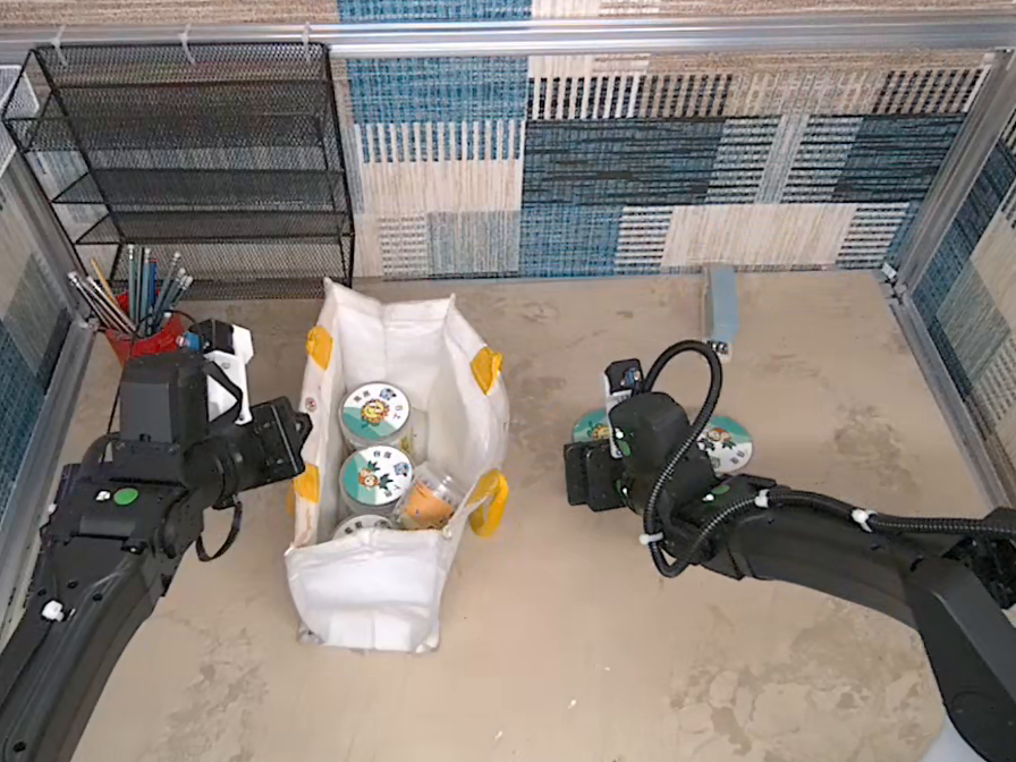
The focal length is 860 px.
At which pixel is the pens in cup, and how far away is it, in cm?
(151, 299), 106.6 cm
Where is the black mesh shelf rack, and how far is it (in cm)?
(134, 144), 109.0 cm
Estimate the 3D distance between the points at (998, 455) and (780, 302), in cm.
33.2
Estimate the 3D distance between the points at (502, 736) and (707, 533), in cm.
32.9
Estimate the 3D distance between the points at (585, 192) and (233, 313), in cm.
51.7
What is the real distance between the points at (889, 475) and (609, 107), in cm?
55.9
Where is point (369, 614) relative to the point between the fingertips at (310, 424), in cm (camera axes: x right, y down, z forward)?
4.8, 20.1, 7.4
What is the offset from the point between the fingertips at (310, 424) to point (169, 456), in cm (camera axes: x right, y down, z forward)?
-6.1, 0.8, -21.1
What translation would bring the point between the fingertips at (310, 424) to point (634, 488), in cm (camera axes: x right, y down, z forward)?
30.4, 5.8, -1.9
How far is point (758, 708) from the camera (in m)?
0.86
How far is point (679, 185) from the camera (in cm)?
115.2
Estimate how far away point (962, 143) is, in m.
1.07
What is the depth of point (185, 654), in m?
0.91
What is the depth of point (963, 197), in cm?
112.8
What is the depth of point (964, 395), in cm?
114.5
